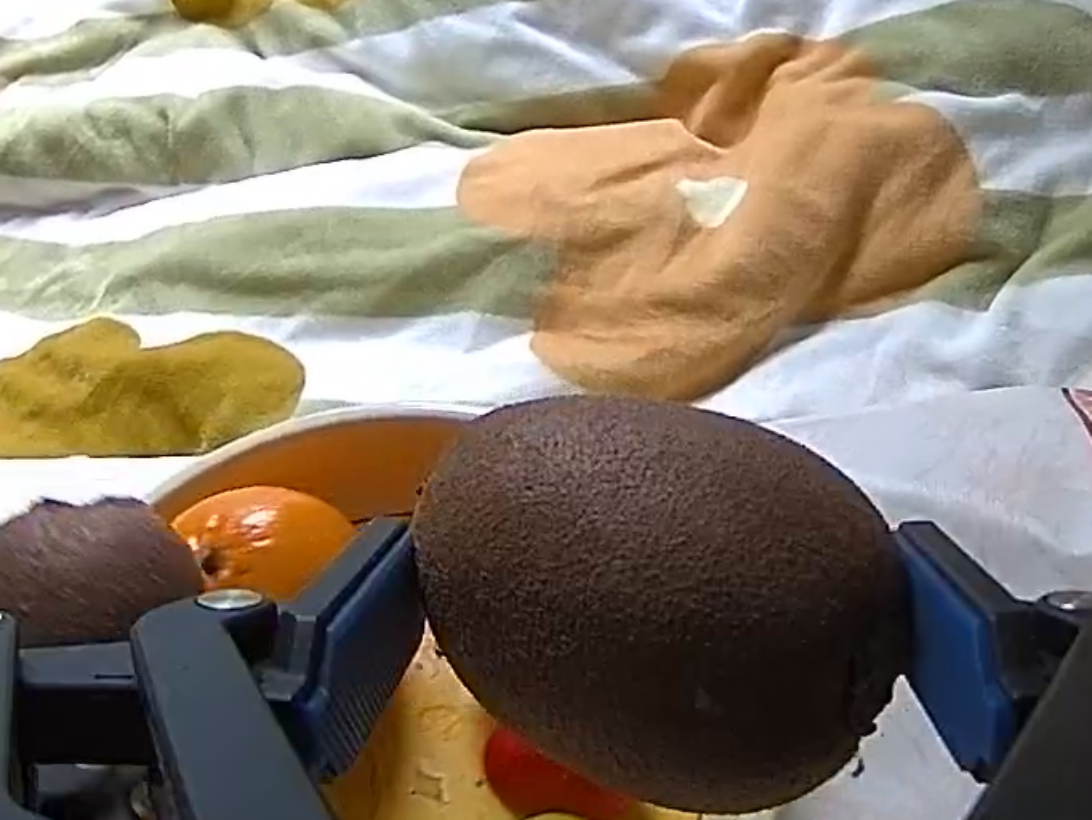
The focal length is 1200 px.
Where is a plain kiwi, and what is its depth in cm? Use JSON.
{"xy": [658, 588], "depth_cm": 11.4}
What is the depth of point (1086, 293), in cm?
53.2
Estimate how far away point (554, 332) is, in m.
0.594
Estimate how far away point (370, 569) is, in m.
0.119
